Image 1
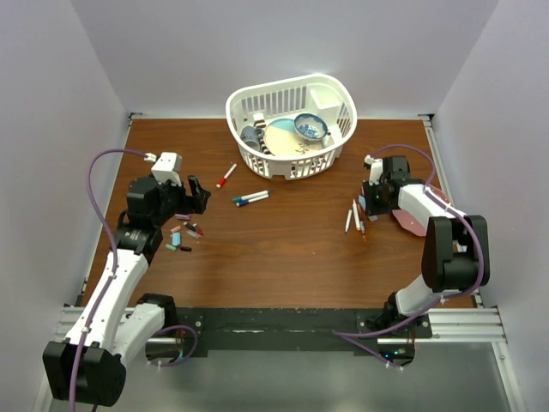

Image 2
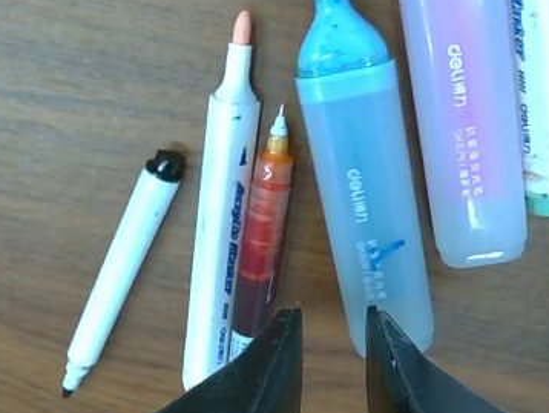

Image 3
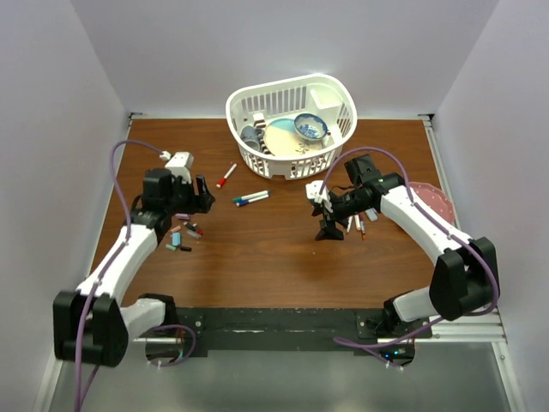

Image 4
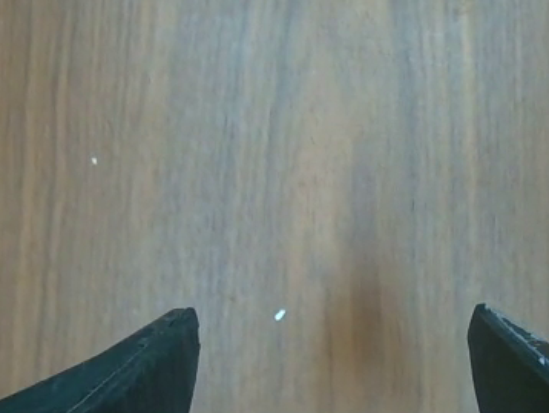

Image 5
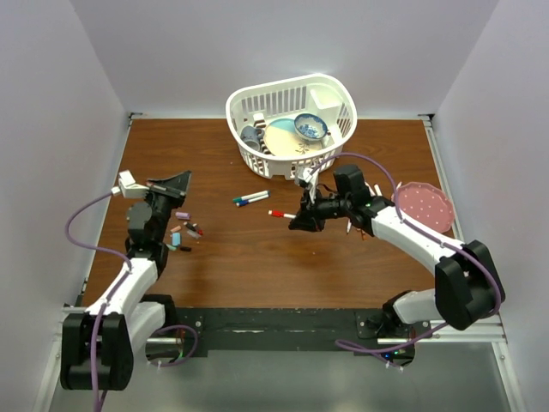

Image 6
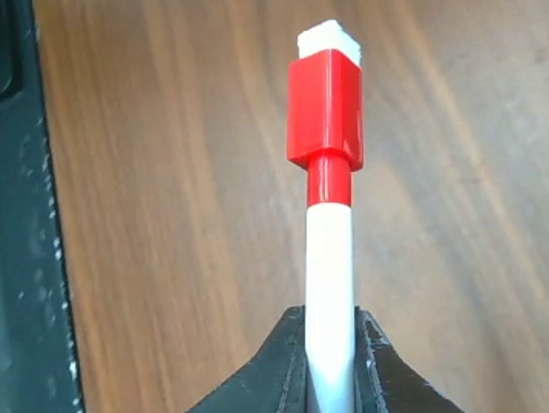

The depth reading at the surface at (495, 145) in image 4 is 26.9 cm.
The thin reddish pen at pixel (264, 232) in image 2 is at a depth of 16.0 cm.
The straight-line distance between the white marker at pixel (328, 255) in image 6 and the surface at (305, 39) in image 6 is 4.9 cm.
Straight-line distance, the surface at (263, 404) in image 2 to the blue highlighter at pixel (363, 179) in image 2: 7.5 cm.
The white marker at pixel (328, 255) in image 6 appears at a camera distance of 11.1 cm.
